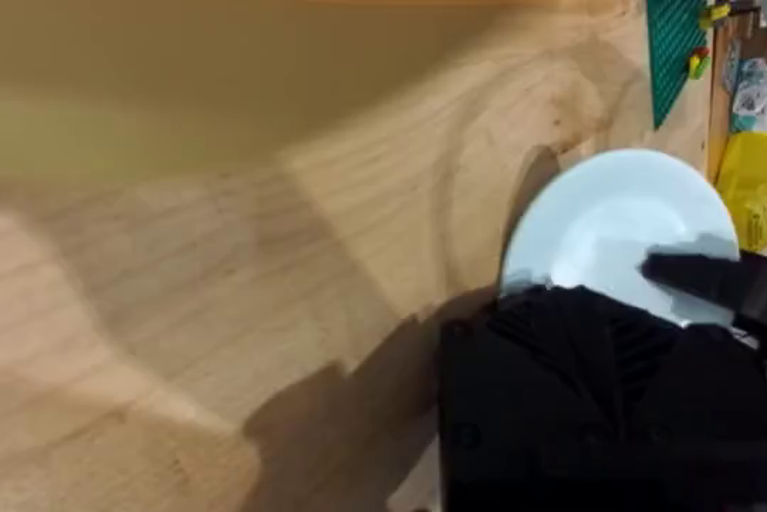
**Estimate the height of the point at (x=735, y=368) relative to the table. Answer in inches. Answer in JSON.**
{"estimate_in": 3}

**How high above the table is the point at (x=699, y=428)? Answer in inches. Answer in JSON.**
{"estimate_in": 3}

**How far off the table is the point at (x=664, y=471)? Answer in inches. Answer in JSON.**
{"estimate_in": 3}

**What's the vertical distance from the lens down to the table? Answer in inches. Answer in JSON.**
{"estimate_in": 4}

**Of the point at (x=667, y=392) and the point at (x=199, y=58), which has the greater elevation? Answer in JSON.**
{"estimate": "point at (x=667, y=392)"}

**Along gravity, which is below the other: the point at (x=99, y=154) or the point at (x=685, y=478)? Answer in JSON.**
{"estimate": "point at (x=99, y=154)"}

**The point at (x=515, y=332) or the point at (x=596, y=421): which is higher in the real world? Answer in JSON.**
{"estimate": "point at (x=596, y=421)"}

